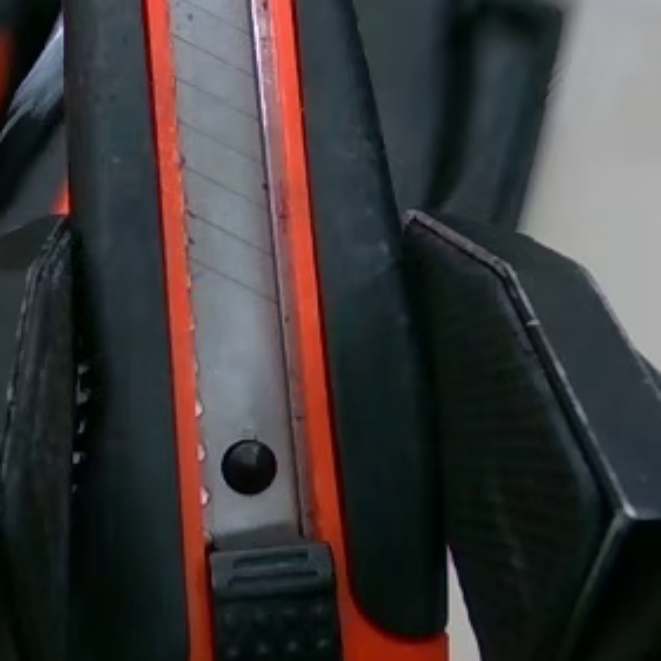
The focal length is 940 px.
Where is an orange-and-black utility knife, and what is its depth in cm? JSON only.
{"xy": [255, 608], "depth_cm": 7.4}
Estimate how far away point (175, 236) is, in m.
0.087
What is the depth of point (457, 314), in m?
0.077
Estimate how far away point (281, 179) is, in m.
0.089
